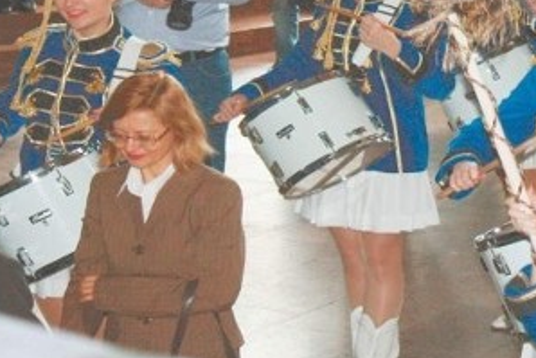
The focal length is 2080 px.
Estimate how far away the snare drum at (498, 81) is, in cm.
696.9
